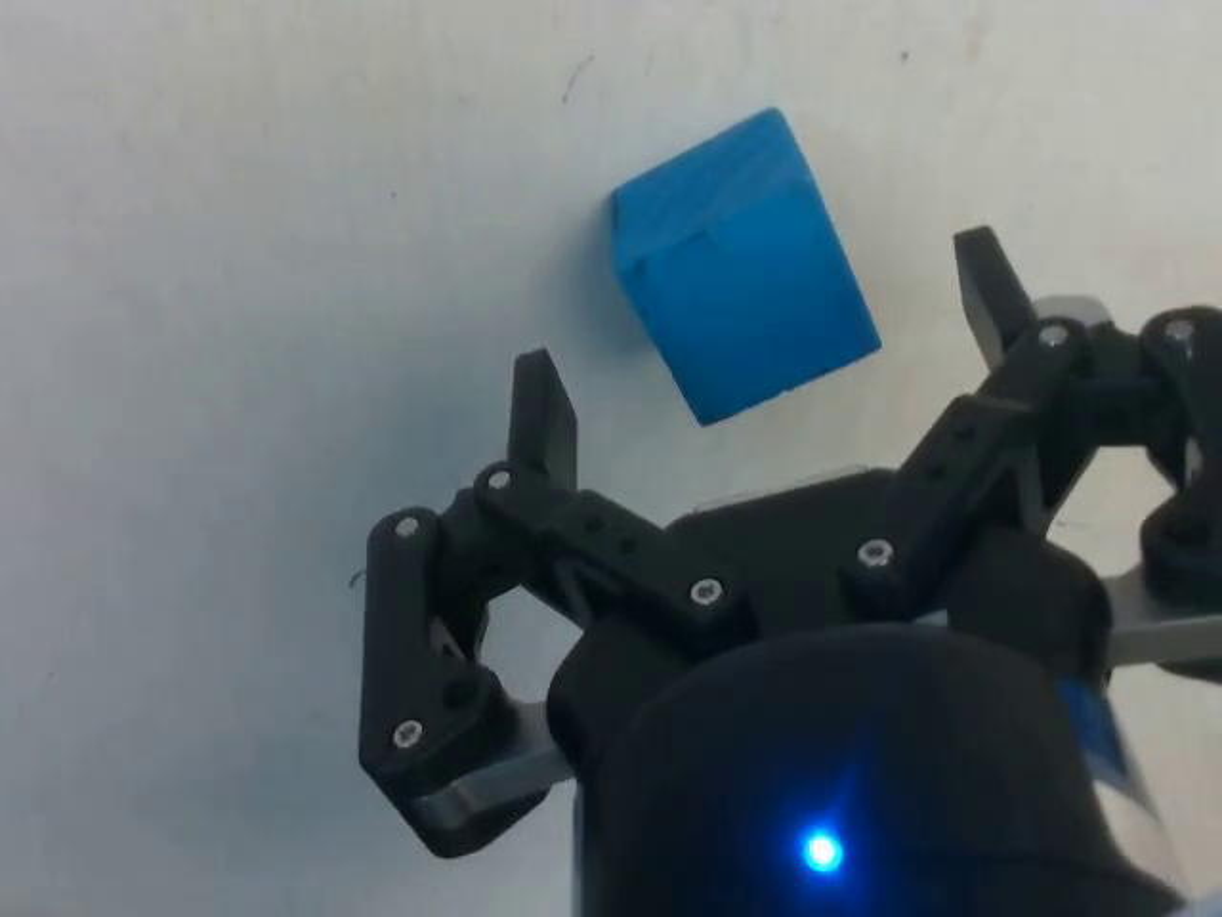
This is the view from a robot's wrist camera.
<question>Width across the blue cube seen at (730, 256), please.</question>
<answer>About 0.048 meters.</answer>
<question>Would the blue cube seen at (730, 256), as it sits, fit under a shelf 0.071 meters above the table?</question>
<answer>Yes.</answer>
